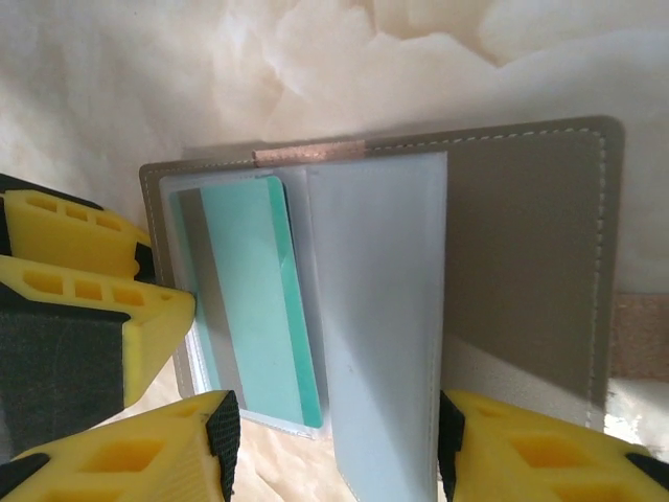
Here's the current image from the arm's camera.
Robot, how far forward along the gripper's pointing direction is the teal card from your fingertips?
53 mm

